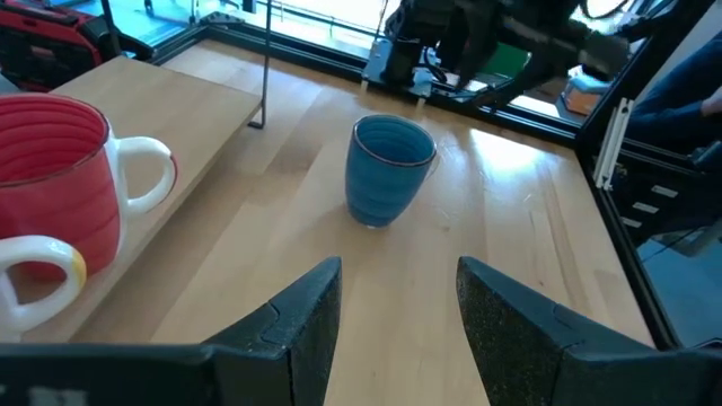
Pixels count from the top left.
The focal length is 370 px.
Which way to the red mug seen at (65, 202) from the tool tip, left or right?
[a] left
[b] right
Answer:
a
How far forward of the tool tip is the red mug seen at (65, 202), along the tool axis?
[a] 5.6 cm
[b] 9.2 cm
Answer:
b
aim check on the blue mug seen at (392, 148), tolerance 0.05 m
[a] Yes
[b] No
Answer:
a
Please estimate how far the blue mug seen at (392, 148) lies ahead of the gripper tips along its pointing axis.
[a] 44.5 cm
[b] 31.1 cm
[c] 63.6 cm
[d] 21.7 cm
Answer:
b
